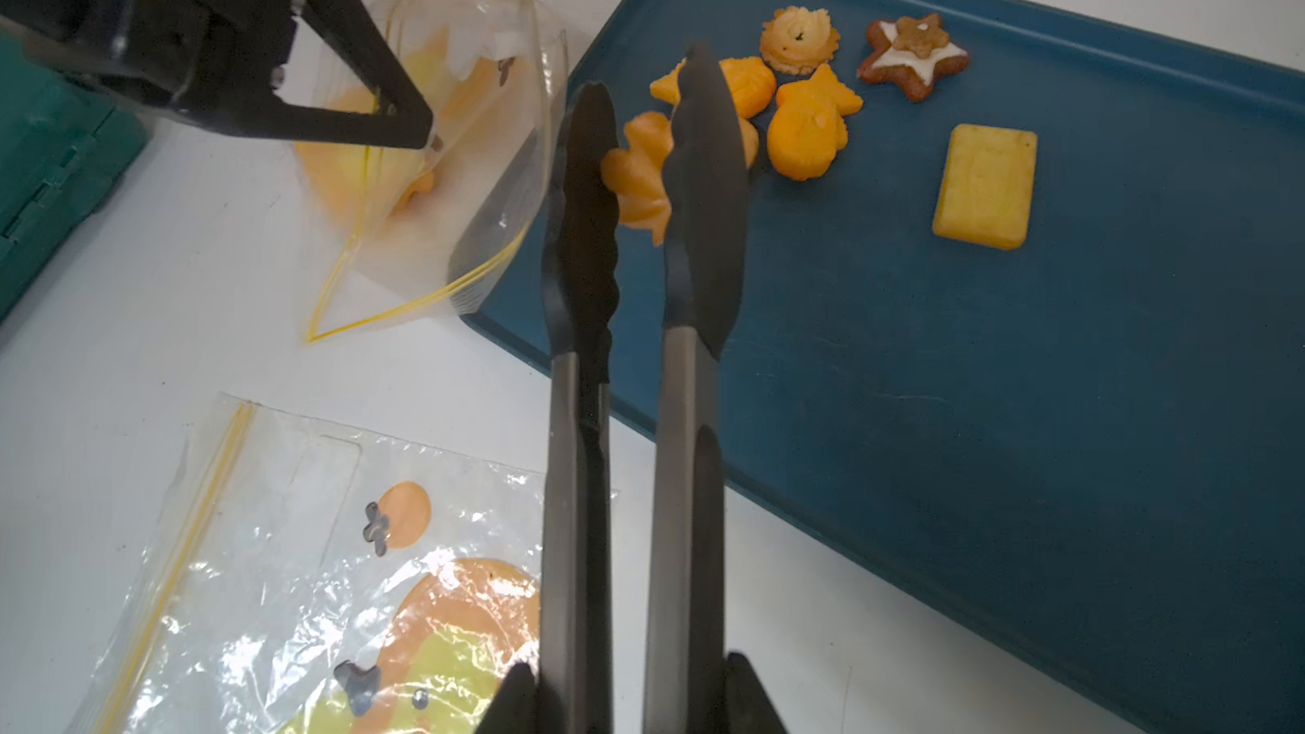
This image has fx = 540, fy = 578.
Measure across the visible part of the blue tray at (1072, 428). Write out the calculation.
True span ≈ 27.5 cm
Opposite edges: (923, 601), (1074, 15)
Apparent span = √((1074 − 923)² + (601 − 15)²) = 605 px
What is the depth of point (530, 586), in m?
0.235
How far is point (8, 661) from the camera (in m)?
0.269
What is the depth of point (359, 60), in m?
0.200
